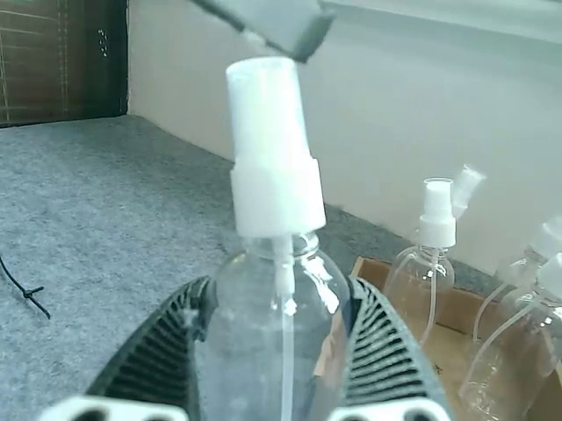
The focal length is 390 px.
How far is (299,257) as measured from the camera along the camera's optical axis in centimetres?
9.7

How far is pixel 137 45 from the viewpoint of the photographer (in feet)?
2.214

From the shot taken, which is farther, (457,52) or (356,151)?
(356,151)

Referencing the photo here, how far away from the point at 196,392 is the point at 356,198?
0.451 meters

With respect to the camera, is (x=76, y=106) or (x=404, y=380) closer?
(x=404, y=380)

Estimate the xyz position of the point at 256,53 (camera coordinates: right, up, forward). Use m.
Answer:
(-0.047, 0.217, 0.543)

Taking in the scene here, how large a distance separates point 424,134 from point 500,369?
0.869 ft

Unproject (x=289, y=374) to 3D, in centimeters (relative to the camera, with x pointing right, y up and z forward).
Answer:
(0.0, -4.1, 10.0)

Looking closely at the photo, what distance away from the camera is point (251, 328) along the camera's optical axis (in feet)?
0.315

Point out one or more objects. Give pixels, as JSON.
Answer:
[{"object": "black cable", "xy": [25, 293]}, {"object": "clear bottle", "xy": [273, 343]}, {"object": "cardboard box", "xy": [444, 307]}]

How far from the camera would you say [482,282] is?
42.5cm

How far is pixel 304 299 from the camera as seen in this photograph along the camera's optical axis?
3.79 inches

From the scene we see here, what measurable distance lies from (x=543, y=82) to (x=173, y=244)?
1.267 ft

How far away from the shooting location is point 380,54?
0.451 meters

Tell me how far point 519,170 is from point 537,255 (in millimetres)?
168

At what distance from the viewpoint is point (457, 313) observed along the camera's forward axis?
0.338 metres

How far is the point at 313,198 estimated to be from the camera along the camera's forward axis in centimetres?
9.4

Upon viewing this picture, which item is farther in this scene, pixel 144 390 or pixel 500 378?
pixel 500 378
